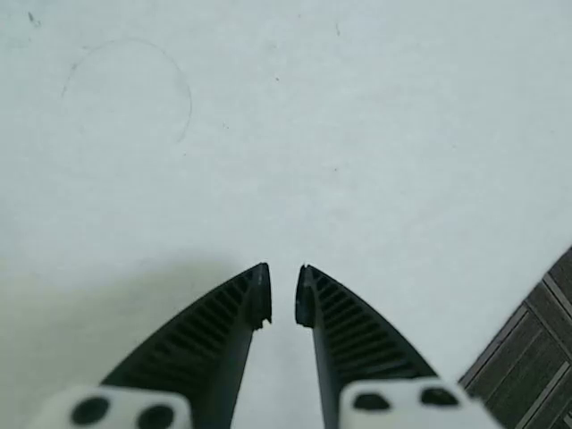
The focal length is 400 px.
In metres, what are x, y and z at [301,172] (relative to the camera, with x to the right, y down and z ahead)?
(0.002, -0.016, 0.153)

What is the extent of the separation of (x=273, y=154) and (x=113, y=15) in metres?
0.070

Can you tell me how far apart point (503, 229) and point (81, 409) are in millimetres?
168

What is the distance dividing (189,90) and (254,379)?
109mm

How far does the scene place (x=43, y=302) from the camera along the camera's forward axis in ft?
0.440

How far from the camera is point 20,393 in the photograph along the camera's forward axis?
0.134 meters

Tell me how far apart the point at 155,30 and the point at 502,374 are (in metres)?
1.046

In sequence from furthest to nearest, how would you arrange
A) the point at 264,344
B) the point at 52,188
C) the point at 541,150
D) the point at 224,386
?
1. the point at 541,150
2. the point at 264,344
3. the point at 52,188
4. the point at 224,386

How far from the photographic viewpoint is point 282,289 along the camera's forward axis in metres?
0.154

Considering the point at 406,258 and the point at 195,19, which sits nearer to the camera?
the point at 195,19

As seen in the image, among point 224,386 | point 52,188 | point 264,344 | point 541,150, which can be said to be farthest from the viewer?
point 541,150

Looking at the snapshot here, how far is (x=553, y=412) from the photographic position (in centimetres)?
97.2

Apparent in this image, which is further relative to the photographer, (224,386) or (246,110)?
(246,110)

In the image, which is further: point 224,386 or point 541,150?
point 541,150

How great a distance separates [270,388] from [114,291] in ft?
0.223

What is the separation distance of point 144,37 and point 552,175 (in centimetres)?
17.7

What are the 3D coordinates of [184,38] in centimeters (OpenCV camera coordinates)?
(-3.8, -6.1, 14.0)

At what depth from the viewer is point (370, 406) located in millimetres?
75

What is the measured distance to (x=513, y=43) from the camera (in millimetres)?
173

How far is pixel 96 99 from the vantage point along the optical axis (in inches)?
5.31

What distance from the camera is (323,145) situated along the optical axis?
15.5cm

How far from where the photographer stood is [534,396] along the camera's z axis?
95.6 centimetres

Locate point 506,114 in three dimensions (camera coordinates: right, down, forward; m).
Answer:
(0.091, -0.043, 0.174)
